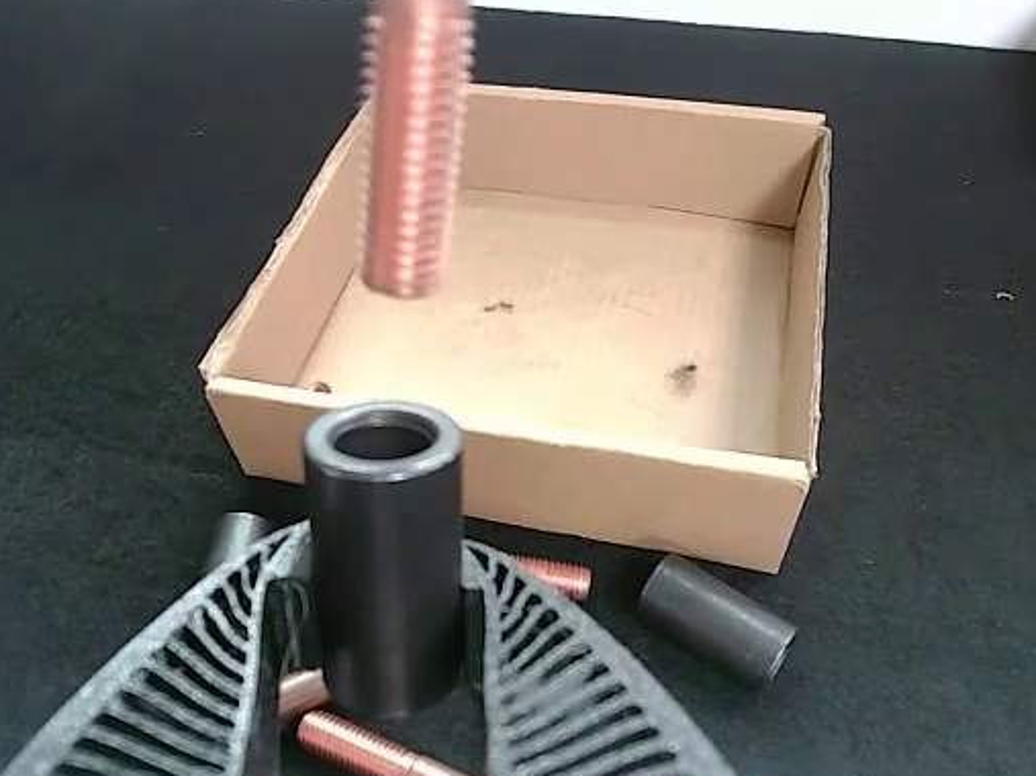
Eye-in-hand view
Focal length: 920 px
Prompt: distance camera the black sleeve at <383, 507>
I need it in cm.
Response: Approx. 11.2 cm

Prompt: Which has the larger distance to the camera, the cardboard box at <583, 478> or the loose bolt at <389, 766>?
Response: The cardboard box

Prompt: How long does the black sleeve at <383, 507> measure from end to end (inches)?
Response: Approx. 1.7 in

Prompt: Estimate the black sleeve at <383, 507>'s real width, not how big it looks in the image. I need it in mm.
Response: Approx. 19 mm

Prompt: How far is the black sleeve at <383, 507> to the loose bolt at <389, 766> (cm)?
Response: Approx. 13.7 cm

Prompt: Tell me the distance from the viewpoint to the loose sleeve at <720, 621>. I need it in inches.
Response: Approx. 9.5 in

